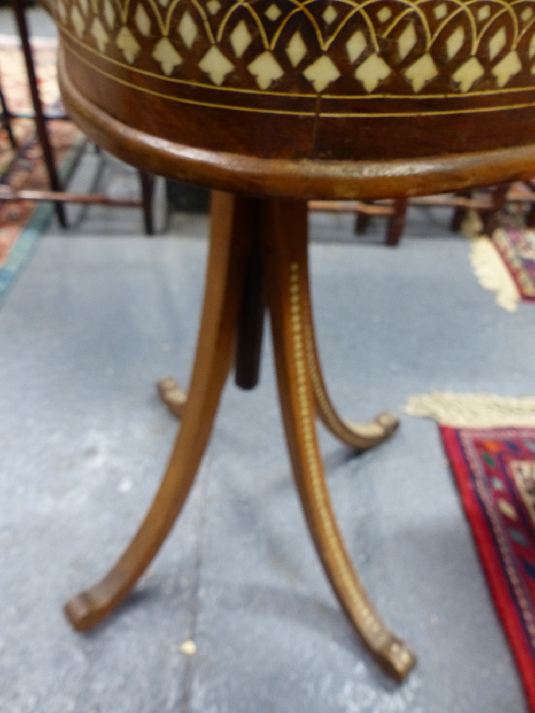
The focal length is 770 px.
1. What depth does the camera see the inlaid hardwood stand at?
778 mm
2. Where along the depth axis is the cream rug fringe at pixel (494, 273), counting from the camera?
1519 mm
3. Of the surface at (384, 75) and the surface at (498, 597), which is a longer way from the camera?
the surface at (498, 597)
